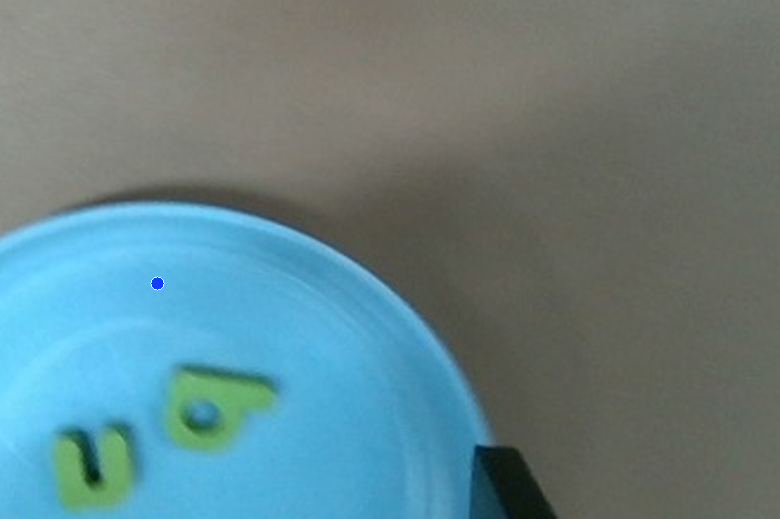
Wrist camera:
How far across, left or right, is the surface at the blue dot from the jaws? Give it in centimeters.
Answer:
left 2.0
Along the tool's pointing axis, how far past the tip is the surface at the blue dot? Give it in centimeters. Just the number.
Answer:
11.7
